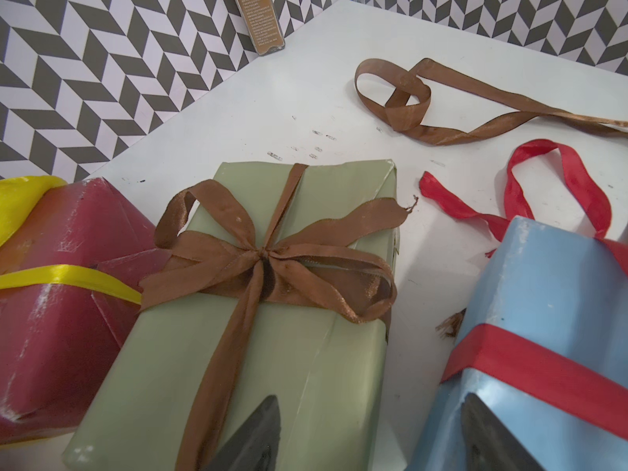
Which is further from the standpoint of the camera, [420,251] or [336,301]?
[420,251]

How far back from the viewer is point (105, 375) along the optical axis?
0.159 m

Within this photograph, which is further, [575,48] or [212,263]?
[575,48]

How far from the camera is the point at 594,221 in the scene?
190 millimetres

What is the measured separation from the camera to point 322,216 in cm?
15.4

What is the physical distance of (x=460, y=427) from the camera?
0.080 meters

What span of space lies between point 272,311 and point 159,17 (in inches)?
14.51

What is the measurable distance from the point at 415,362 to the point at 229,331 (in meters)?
0.119

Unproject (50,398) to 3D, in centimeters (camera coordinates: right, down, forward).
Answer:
(-11.9, 7.0, 13.4)

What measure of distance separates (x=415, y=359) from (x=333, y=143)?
0.729 feet

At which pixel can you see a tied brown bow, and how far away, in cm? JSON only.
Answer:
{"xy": [267, 260], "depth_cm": 14.5}

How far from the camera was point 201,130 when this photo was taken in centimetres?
35.7

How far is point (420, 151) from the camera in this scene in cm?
26.5

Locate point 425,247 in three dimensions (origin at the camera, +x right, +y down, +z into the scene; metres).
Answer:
(0.094, 0.010, 0.209)

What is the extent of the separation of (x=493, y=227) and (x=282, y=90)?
12.10 inches

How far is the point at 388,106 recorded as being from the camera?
0.306 metres

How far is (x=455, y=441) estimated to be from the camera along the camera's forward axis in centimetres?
8.0
